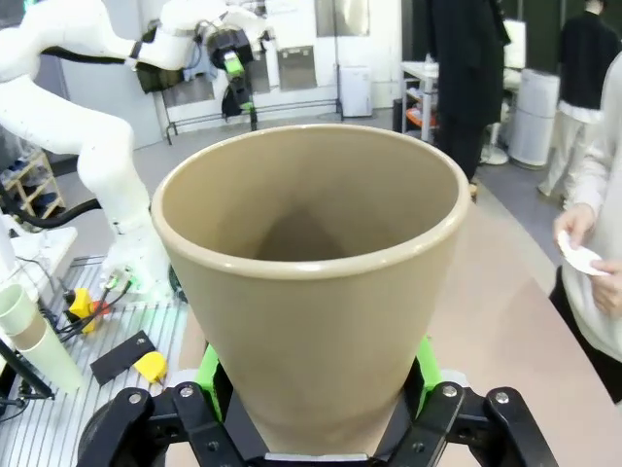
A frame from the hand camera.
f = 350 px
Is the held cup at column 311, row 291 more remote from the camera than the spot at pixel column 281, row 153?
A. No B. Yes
A.
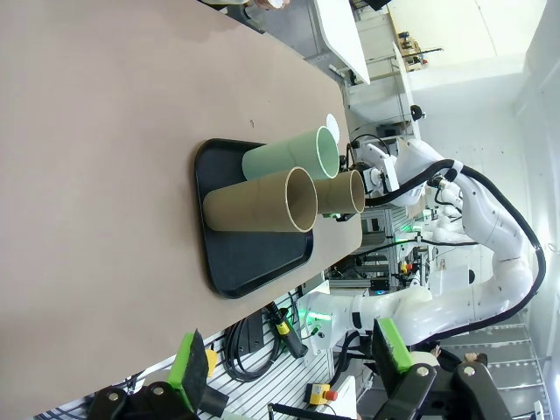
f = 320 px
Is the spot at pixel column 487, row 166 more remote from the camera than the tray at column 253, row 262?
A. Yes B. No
A.
